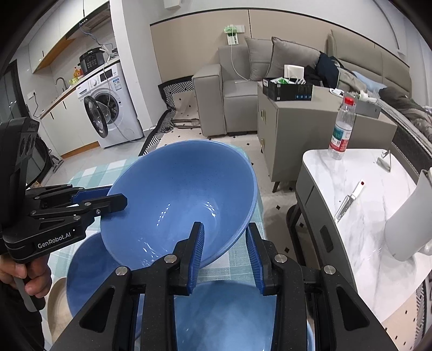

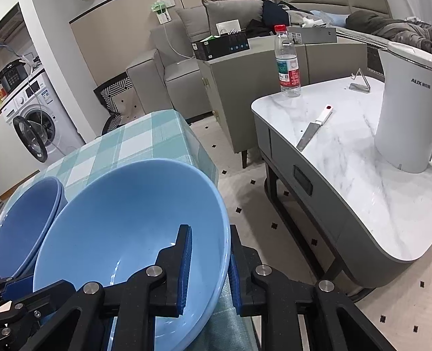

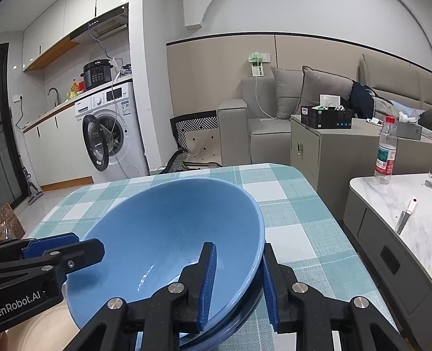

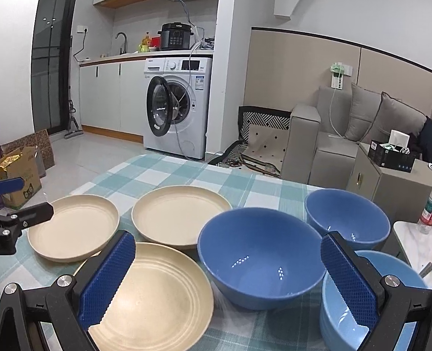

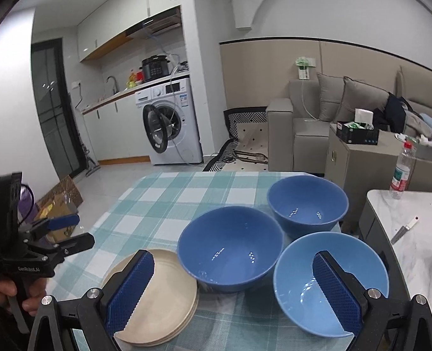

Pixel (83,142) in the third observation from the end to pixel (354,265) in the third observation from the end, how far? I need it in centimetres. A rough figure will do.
211
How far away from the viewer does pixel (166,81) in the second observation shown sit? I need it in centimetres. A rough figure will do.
114
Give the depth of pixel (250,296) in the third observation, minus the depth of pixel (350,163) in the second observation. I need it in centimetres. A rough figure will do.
-24
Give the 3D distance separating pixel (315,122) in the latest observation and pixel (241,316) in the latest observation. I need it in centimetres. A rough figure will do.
165
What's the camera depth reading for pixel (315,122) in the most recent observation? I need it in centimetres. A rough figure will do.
149
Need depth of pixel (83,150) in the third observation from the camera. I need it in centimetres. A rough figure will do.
170
